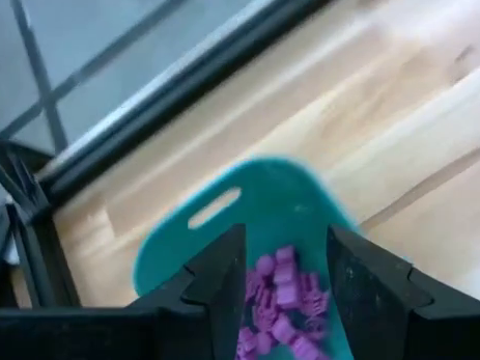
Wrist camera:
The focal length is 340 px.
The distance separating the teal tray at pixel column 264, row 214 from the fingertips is 89 mm.
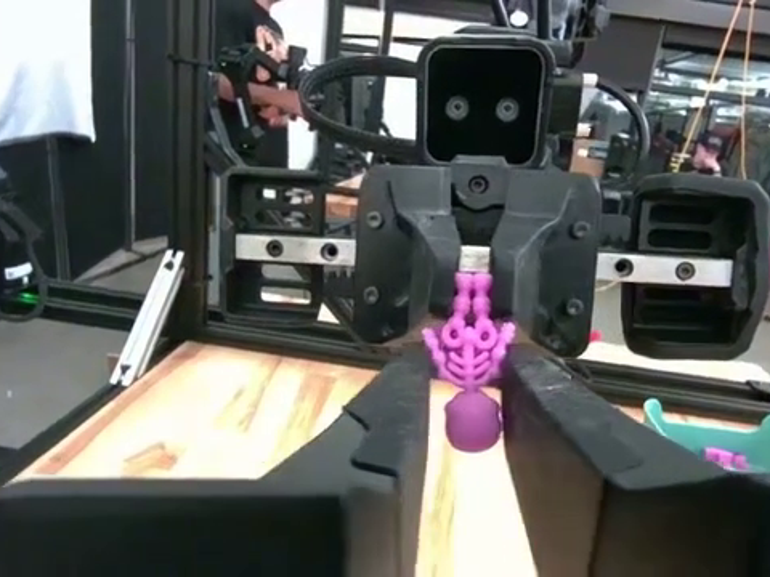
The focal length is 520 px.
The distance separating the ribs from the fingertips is 7 mm.
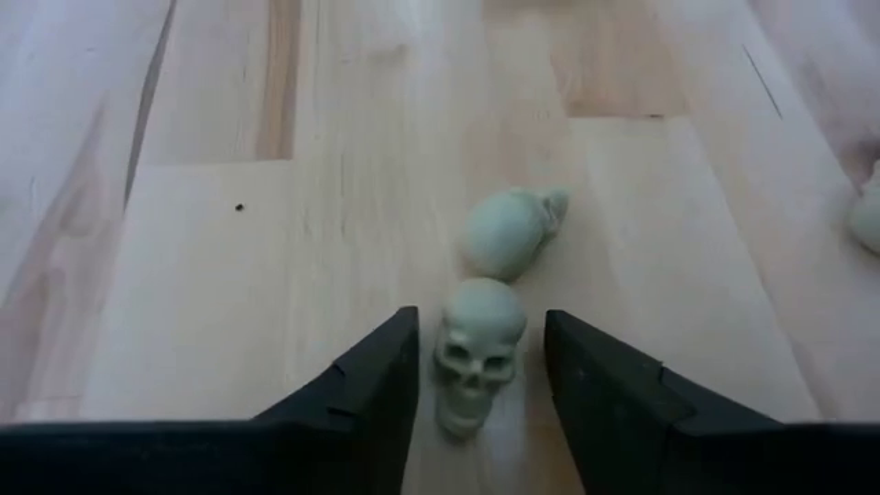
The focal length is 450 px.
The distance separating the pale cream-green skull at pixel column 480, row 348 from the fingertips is 14 mm.
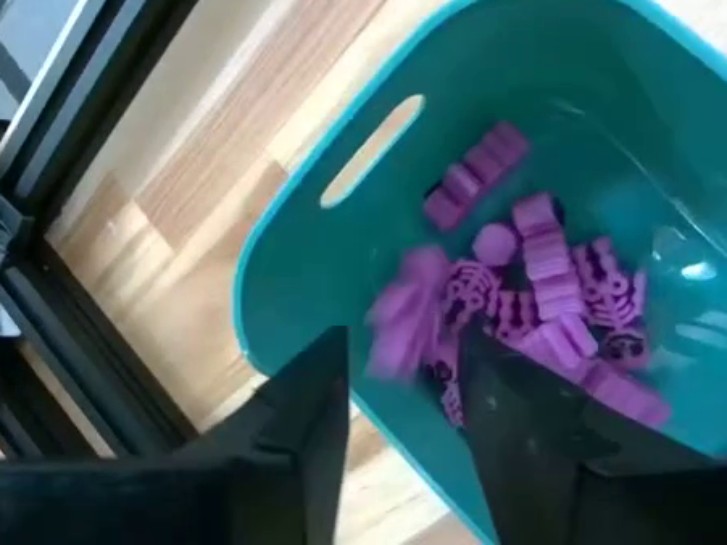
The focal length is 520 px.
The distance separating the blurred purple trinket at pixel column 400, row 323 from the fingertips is 35 mm.
